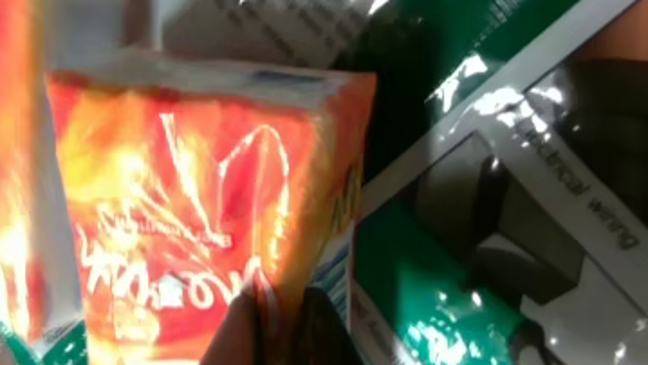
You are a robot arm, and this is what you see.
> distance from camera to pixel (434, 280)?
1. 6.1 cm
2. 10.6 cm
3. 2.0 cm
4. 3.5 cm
2
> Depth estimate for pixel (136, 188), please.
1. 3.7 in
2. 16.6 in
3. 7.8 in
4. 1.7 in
1
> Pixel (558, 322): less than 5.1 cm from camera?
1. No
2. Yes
1
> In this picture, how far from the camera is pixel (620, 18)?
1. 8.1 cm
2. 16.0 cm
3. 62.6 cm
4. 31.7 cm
1
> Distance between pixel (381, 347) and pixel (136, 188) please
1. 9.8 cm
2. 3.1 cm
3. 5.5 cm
3
